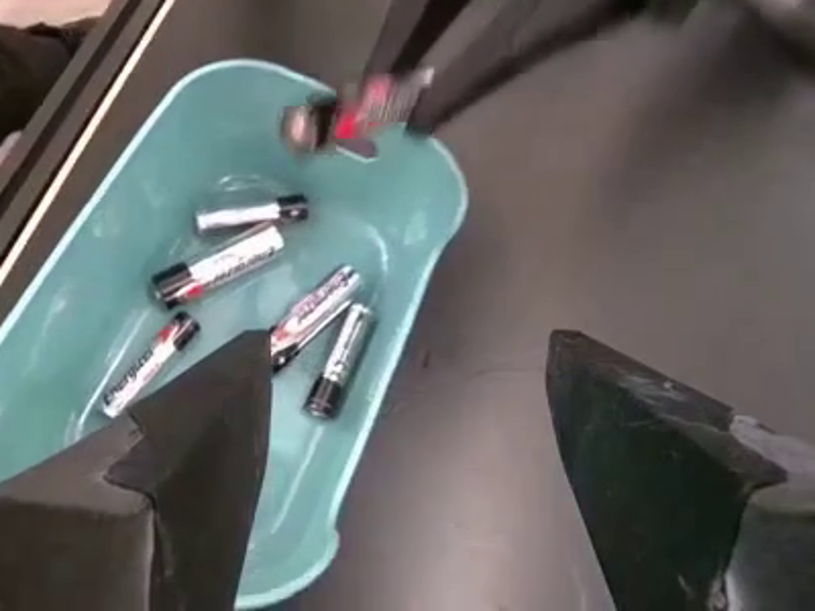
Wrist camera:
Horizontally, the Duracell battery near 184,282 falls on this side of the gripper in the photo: left
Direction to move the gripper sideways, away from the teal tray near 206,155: right.
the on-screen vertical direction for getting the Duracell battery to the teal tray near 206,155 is up
